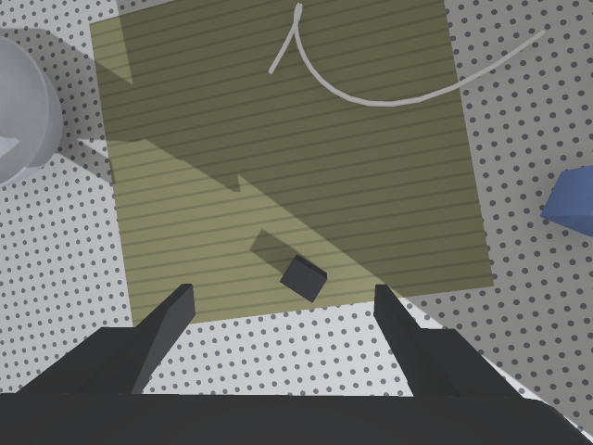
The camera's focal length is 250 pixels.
Query: Find the depth of the bowl at 25,115. Measure in cm. A rough figure will do.
Result: Close to 28 centimeters.
Query: Of the block at 304,278 and the point at 32,182, which is a longer way from the camera?
Result: The point at 32,182 is the more distant one.
Query: How much distance separates the camera from the point at 367,53? Measure in cm. A rough figure will do.
Result: About 25 centimeters from the camera.
Query: What's the range from the camera to the point at 176,101? Measure in cm. A rough figure will do.
Result: Around 27 centimeters.
Query: Distance of the point at 253,335 relative to the block at 304,278? Measure in cm. A rough figure will do.
Result: About 9 centimeters.
